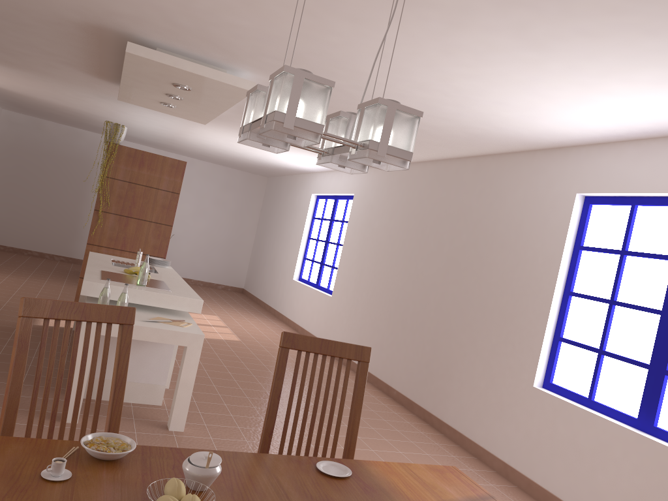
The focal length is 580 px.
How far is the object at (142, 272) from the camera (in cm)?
426.4
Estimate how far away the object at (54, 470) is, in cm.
132.5
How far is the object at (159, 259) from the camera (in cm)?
597.3
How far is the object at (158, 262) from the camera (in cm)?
597.3
